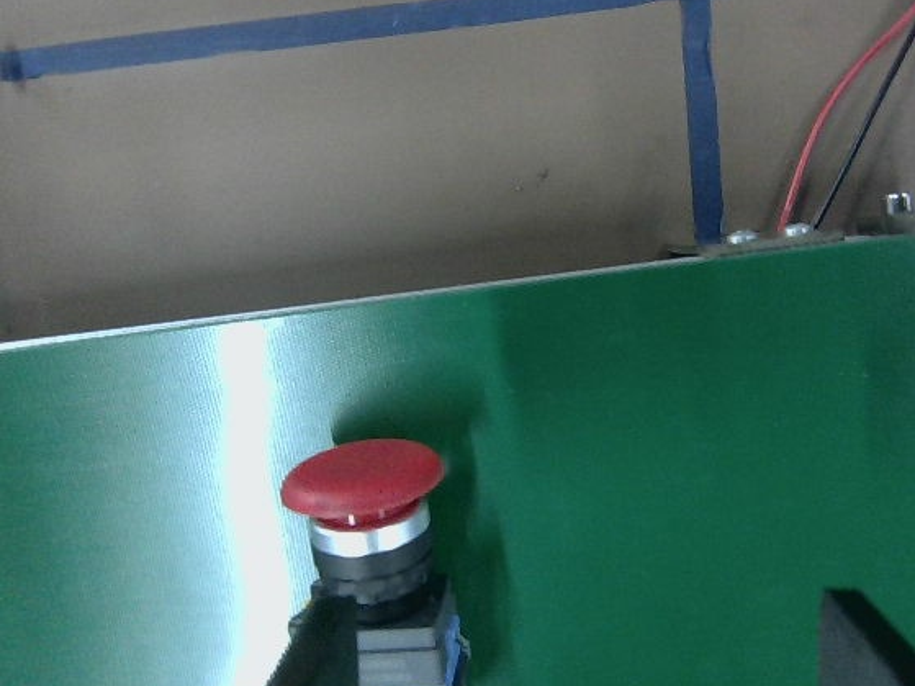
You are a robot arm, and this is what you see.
fingertip-to-red button near (x=362, y=500) displacement: 51 millimetres left, 16 millimetres up, 22 millimetres forward
